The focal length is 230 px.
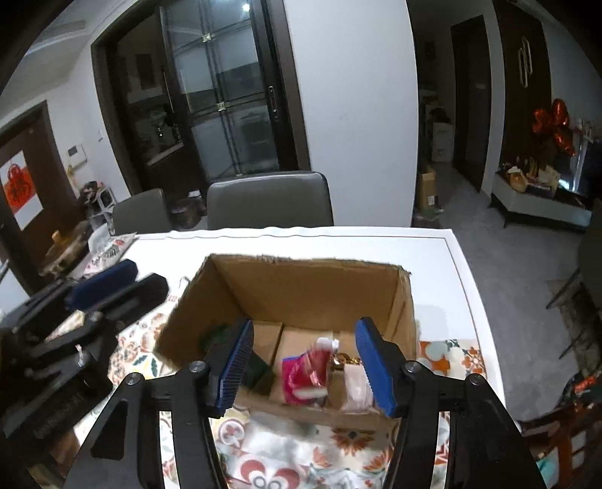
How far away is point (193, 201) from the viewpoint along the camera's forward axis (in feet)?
7.062

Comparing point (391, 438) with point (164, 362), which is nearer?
point (164, 362)

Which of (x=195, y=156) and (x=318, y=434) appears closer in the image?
(x=318, y=434)

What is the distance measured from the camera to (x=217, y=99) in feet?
3.595

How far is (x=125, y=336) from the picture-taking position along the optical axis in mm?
376

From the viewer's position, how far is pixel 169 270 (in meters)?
0.521

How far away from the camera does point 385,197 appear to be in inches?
49.64

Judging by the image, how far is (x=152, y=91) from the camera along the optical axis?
1.673 meters

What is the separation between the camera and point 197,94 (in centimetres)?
107.1

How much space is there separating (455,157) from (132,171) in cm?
378.3

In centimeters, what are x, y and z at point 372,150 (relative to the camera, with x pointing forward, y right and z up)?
(109.2, 35.7, 57.2)

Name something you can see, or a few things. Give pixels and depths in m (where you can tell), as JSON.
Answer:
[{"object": "open cardboard box", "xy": [293, 289], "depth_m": 0.280}, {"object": "pale packet", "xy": [355, 387]}, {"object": "red packet", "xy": [306, 371]}, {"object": "dark green packet", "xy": [259, 372], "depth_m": 0.277}]

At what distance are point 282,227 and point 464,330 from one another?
0.490 meters

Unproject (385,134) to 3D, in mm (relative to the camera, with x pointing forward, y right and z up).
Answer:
(1015, 415, 642)

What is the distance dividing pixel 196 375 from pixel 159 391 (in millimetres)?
18

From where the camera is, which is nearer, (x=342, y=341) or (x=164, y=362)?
(x=164, y=362)

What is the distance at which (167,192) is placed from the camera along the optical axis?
194.6 cm

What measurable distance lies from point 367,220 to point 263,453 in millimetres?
1354
